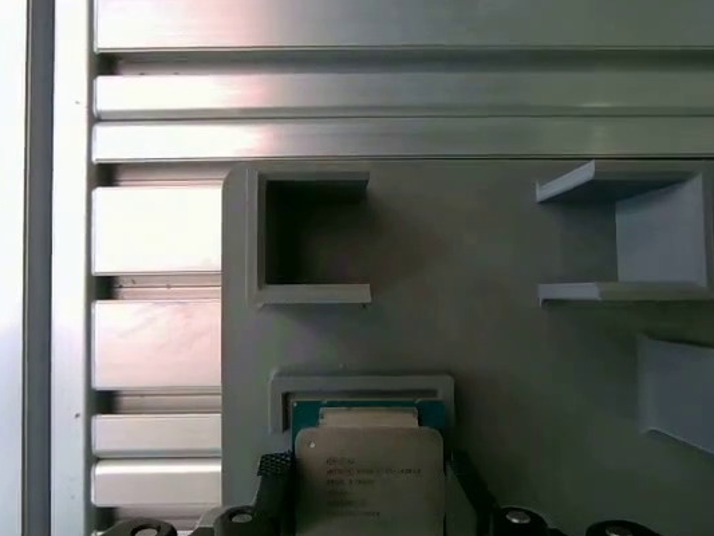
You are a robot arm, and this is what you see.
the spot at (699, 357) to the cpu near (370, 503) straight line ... 4.1 inches
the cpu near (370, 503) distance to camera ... 5.9 inches
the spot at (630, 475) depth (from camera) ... 7.2 inches
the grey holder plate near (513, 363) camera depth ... 7.2 inches
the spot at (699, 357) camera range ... 6.2 inches
